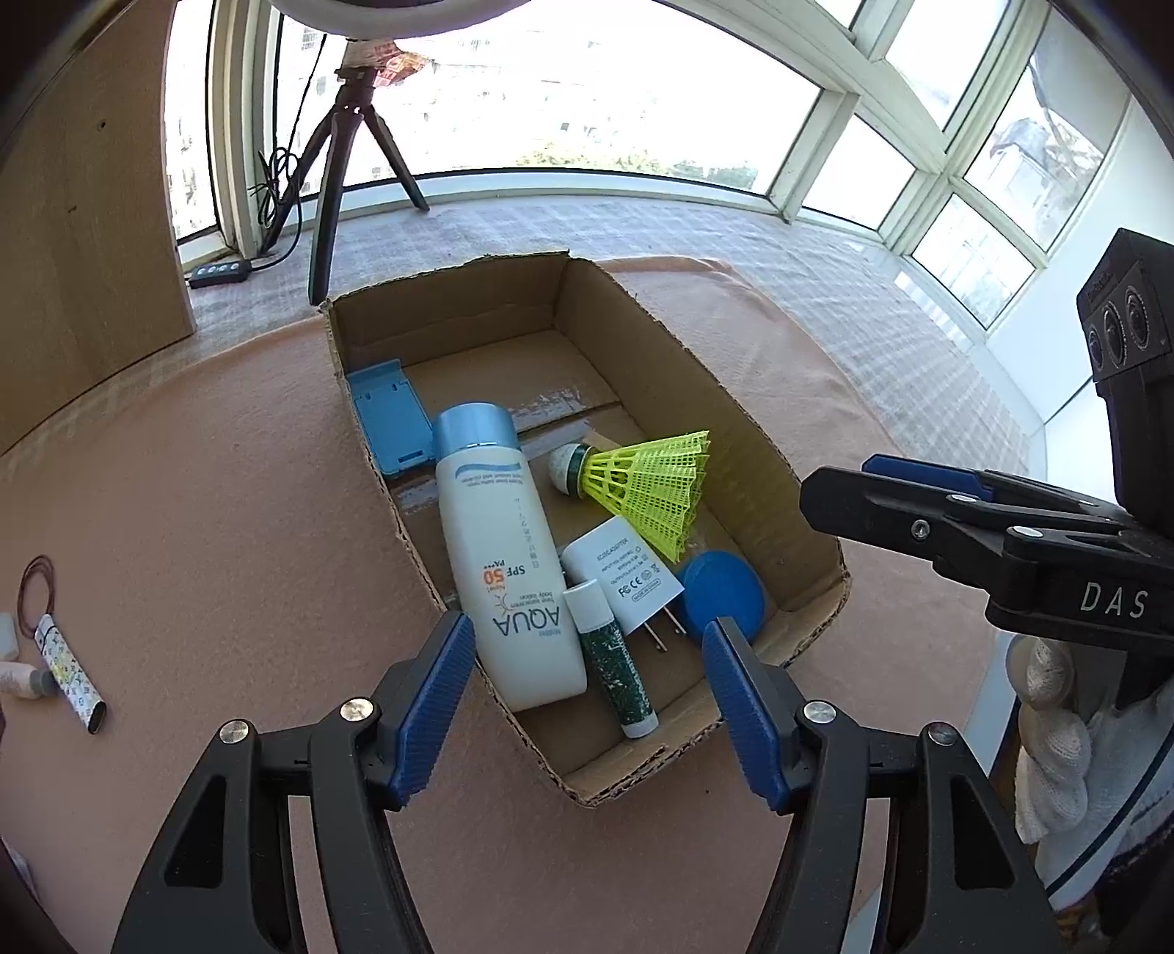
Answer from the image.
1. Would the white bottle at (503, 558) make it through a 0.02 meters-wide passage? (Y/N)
N
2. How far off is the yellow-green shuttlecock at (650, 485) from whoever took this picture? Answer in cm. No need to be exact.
21 centimeters
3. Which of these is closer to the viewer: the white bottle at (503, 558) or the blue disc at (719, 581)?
The white bottle
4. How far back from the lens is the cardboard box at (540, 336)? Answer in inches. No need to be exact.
12 inches
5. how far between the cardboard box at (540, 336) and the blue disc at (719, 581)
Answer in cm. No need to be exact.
20 centimeters
